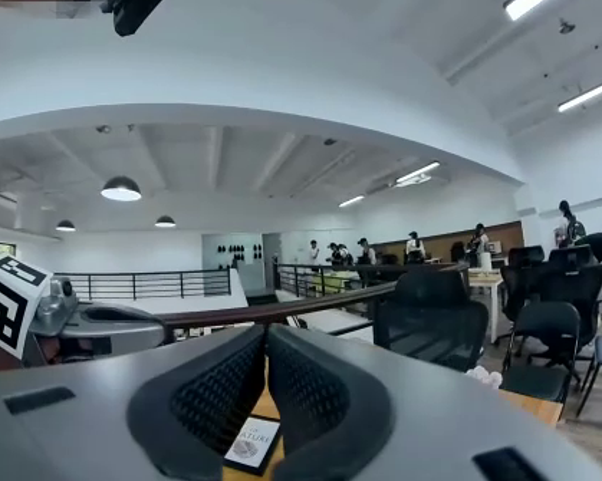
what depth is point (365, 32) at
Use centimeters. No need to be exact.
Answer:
Depth: 179 centimeters.
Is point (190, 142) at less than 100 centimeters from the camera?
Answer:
no
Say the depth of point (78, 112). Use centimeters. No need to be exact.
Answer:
74 centimeters.
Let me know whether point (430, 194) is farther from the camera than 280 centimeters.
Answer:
yes
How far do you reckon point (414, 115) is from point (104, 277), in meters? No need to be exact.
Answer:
Around 7.38 meters.
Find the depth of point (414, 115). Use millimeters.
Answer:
1808 millimeters, roughly.
